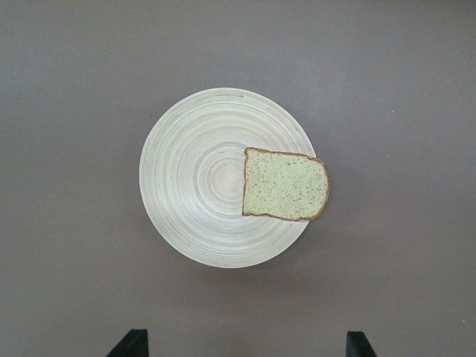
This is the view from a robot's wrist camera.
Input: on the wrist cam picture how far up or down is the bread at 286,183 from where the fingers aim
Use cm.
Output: Up: 7.3cm.
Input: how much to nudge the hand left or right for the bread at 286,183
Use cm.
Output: Right: 3.5cm.
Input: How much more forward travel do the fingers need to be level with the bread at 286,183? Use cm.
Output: 38.8cm.
